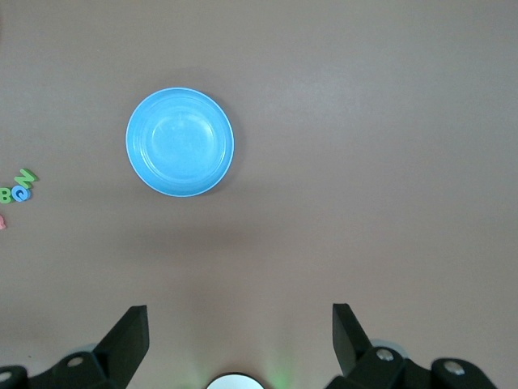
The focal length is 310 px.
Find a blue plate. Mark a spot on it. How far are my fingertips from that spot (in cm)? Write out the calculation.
Where the fingertips would meet: at (240, 310), depth: about 16.4 cm
Blue plate: at (179, 135), depth: about 58.9 cm
Ahead = object depth - fingertip depth = 58.9 - 16.4 = 42.5 cm
Right of the fingertips: about -14.3 cm
Down from the fingertips: about -17.3 cm
Distance = sqrt(ahead^2 + right^2 + down^2) = sqrt(42.5^2 + (-14.3)^2 + (-17.3)^2) = 48.1 cm
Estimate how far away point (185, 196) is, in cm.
58.6
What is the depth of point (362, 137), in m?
0.59
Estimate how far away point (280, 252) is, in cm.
63.4
